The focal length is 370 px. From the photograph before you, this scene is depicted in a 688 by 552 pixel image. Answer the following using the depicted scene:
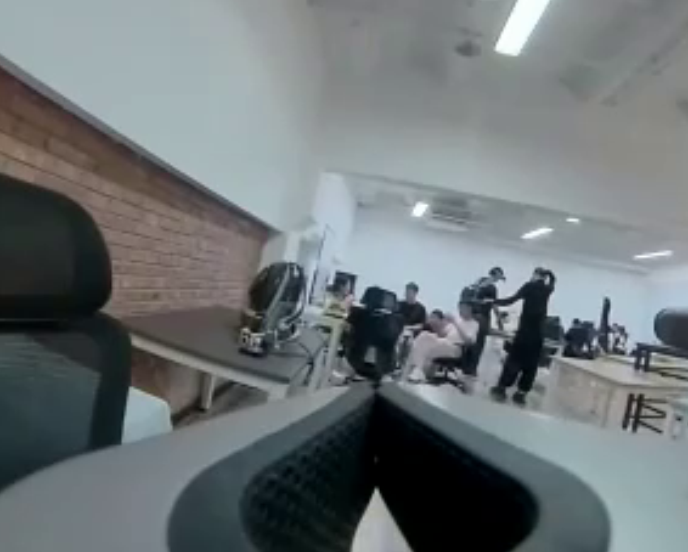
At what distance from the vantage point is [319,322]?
3142 mm

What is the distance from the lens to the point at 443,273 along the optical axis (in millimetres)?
5092

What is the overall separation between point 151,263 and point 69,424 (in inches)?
49.15

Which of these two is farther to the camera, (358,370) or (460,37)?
(358,370)

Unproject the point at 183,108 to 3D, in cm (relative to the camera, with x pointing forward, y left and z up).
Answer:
(126.7, 63.1, 62.8)

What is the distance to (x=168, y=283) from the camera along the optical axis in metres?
1.73

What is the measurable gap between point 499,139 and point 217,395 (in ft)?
10.12

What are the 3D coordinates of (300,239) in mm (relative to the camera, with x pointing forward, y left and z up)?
(3438, 413, 337)

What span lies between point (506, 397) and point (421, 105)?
3.40 metres

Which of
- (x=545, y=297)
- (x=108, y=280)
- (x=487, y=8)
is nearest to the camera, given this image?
(x=108, y=280)

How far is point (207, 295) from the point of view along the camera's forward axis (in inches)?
85.68

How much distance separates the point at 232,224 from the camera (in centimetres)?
227.9

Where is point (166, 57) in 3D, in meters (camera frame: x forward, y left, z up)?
(1.067, 0.631, 0.732)

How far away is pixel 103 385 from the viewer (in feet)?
1.58

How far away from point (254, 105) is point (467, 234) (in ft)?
12.96

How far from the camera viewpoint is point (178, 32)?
42.25 inches

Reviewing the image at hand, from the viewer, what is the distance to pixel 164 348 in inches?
51.93

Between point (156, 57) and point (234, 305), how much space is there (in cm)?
184.9

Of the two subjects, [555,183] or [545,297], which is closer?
[555,183]

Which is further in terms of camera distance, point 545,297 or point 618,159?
point 545,297

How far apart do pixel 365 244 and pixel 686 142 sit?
4.18m

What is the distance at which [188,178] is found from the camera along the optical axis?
149.1cm

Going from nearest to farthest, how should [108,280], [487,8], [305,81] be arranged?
[108,280], [487,8], [305,81]
